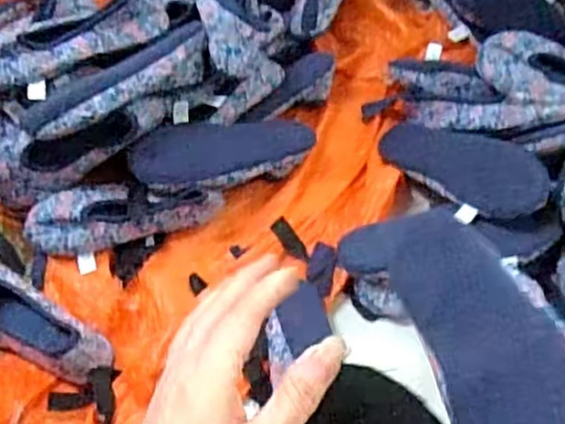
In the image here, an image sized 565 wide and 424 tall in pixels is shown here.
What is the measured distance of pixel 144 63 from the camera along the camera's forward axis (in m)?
0.903

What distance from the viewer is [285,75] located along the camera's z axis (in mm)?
1065

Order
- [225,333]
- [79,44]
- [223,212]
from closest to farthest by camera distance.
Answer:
[225,333] → [79,44] → [223,212]

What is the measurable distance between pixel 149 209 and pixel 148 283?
9.7 centimetres

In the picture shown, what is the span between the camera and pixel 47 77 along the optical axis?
894mm

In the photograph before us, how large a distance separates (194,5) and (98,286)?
0.411m

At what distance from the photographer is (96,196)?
0.927 m

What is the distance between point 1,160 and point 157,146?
206 millimetres

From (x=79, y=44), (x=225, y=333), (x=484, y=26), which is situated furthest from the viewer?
(x=484, y=26)

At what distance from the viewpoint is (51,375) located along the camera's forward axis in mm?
855

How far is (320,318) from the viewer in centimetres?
87.2

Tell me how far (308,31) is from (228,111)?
0.674ft

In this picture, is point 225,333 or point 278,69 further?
point 278,69

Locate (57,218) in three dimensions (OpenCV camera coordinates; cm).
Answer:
(-29.6, 0.9, 91.5)

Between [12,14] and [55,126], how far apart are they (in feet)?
1.386

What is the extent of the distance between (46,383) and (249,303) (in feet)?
2.013

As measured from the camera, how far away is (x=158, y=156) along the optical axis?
0.922 metres

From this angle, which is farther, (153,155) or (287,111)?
(287,111)

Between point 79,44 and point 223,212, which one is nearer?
point 79,44

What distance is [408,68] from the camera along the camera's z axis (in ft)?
3.411

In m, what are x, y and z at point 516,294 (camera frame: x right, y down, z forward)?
(0.130, 0.046, 0.401)

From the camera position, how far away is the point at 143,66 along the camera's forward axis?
0.904 metres

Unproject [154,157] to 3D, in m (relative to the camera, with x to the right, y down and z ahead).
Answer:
(-0.169, -0.072, 0.922)
